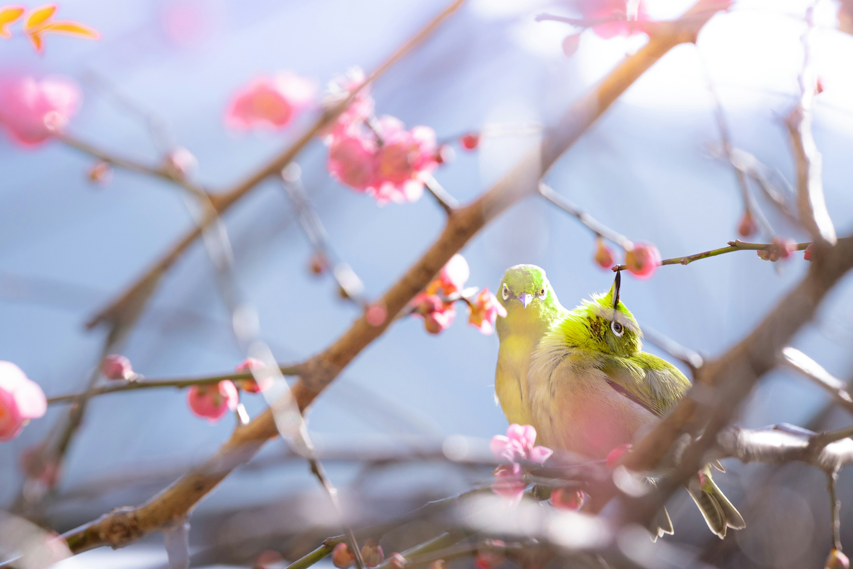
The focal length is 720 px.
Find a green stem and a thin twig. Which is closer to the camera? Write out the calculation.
Green stem: at (162, 384), depth ≈ 28.7 cm
Thin twig: at (719, 252), depth ≈ 22.4 cm
Compare the depths: 22.4 < 28.7
Closer: thin twig
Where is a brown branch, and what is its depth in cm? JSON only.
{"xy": [809, 152], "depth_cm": 24.2}
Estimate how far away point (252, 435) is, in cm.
34.5
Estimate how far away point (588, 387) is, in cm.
29.0
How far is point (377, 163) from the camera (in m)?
0.389
